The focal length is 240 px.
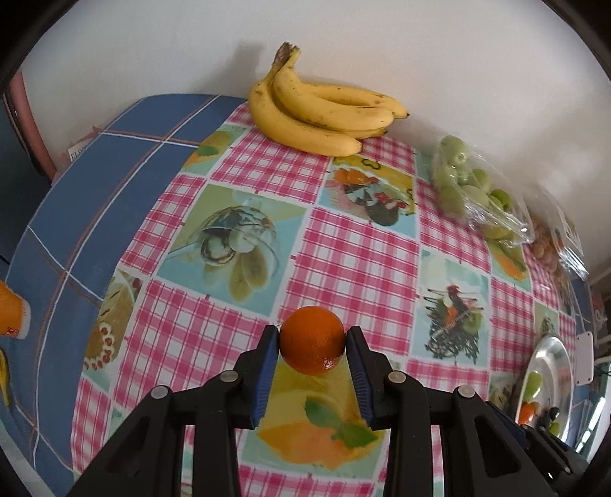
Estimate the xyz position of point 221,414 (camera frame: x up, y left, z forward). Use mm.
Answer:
(-49, 26, 56)

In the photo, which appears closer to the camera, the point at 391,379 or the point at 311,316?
the point at 391,379

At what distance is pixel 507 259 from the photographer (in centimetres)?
26.9

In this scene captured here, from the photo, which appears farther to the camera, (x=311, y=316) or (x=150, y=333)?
(x=150, y=333)

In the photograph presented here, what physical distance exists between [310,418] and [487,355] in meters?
0.21

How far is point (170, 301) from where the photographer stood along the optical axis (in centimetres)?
18.3

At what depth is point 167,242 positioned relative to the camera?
0.21 m

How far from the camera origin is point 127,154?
0.27m

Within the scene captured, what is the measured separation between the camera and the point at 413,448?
41 mm

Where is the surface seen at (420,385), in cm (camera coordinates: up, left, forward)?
(-4.8, -4.2, 6.8)

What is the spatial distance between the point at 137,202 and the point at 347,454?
1.112 ft

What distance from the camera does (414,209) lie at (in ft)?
0.90

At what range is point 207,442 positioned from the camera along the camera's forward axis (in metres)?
0.04

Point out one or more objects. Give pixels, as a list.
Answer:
- plate (552,347)

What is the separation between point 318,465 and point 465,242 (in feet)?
1.01

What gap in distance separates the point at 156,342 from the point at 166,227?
11.7cm

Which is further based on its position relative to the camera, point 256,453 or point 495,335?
point 495,335

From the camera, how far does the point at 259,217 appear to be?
0.23m
